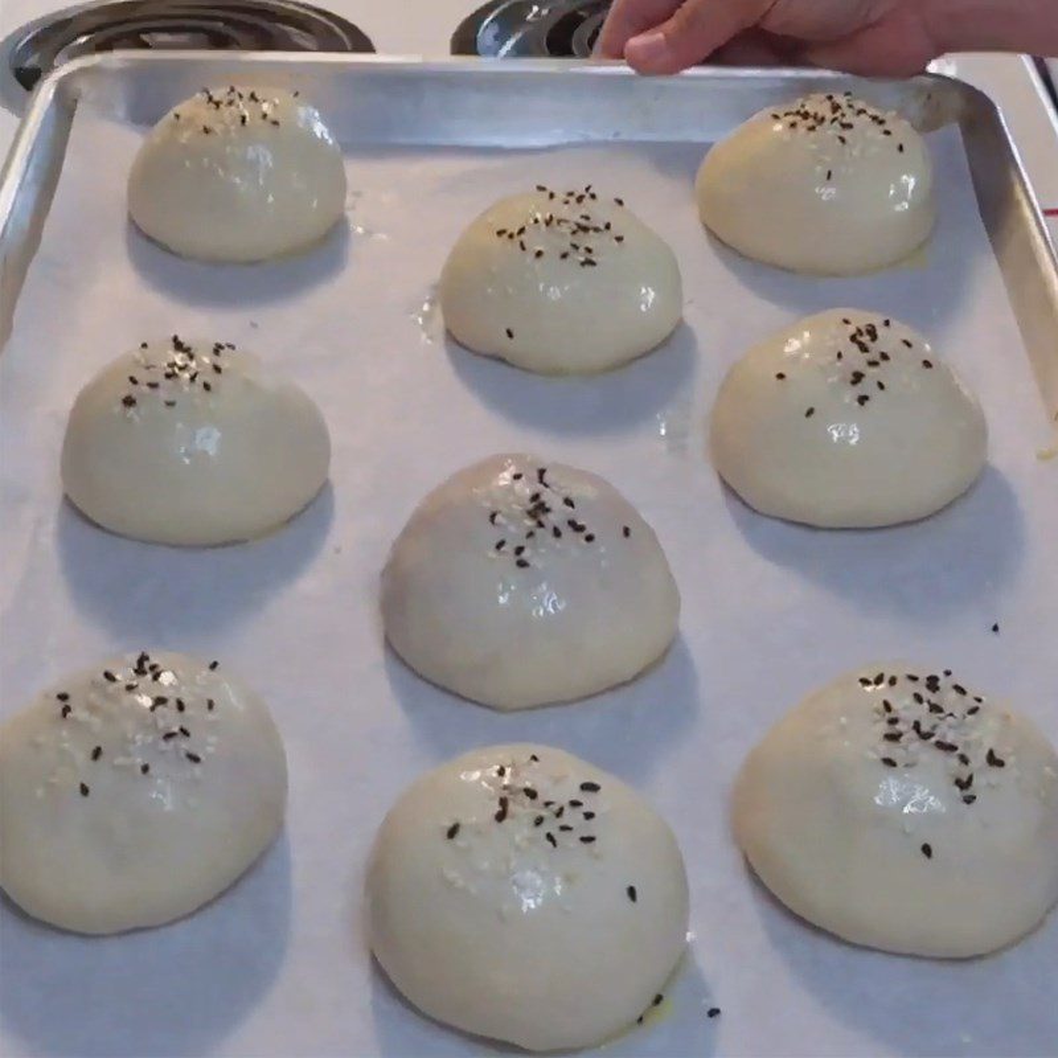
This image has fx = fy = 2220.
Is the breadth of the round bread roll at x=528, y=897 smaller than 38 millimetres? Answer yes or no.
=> no
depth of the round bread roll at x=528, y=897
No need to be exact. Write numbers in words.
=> six hundred two millimetres
